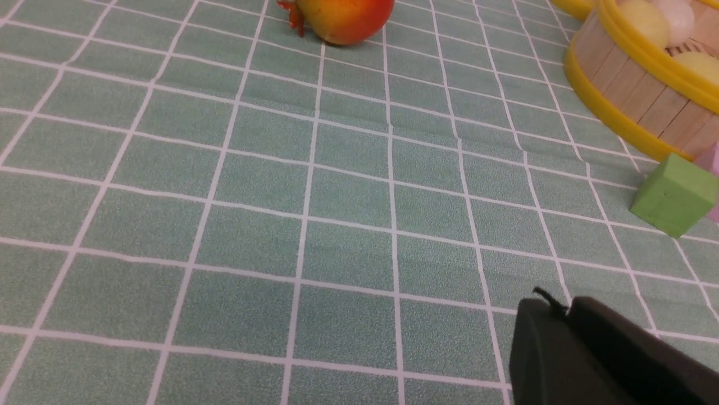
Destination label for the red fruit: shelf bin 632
How far off is the red apple at <342, 20> from whoever took this picture?
Answer:
I'd estimate 35.1 cm.
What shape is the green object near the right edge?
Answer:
It is a block shaped roughly like a cube.
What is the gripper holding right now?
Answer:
nothing
Report the depth value at the point at <469, 335>.
Answer:
The point at <469, 335> sits about 23.5 cm away.
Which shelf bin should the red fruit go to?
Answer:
bin 632
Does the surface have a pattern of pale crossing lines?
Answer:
Yes, pale lines cross the surface in a grid.
